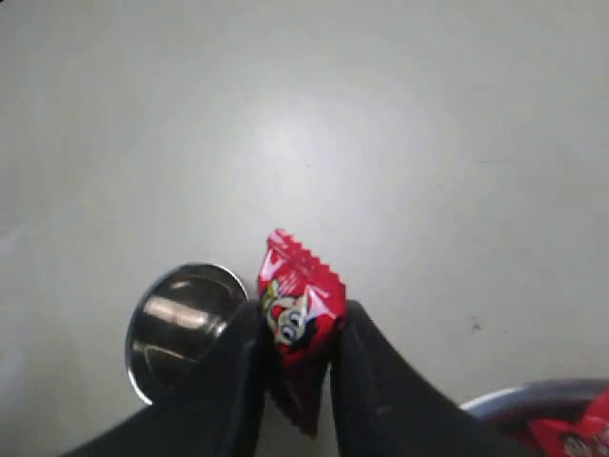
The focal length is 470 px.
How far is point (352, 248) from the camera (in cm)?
29.1
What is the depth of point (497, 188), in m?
0.28
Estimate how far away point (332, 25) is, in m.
0.38
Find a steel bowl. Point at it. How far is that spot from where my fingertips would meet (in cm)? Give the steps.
Where the fingertips would meet: at (300, 333), depth ~ 12.0 cm
Steel bowl: at (178, 319), depth ~ 23.7 cm
Ahead = object depth - fingertip depth = 23.7 - 12.0 = 11.7 cm
Right of the fingertips ~ -6.2 cm
Down from the fingertips ~ 2.4 cm
Distance = sqrt(ahead**2 + right**2 + down**2) = sqrt(11.7**2 + (-6.2)**2 + 2.4**2) = 13.5 cm
